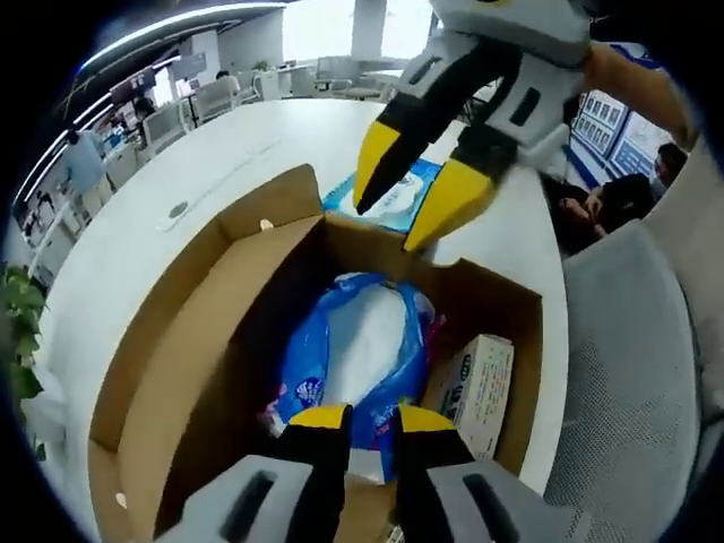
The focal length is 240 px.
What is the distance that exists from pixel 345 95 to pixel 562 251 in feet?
8.45

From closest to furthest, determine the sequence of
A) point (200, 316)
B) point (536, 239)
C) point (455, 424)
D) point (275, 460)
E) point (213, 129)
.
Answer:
point (275, 460) → point (455, 424) → point (200, 316) → point (536, 239) → point (213, 129)

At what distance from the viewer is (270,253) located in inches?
5.58

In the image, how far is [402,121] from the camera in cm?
9.3

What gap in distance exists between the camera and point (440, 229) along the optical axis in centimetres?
9.5

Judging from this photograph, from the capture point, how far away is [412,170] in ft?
0.87

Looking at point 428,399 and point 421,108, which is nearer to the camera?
point 421,108

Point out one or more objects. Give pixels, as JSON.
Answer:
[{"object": "grey chair", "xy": [634, 373]}]

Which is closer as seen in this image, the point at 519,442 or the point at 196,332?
the point at 519,442

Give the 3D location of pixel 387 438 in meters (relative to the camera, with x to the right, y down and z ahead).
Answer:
(0.008, 0.083, 0.121)

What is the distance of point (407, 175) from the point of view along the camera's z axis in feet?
0.84

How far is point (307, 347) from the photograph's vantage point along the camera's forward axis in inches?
5.31

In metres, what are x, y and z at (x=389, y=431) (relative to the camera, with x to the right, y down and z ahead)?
(0.010, 0.078, 0.120)

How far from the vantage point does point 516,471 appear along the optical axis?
0.07 metres

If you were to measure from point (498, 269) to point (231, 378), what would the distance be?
0.27m

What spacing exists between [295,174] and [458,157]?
0.373 ft

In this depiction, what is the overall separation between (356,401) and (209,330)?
0.10m

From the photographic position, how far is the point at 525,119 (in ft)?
0.20
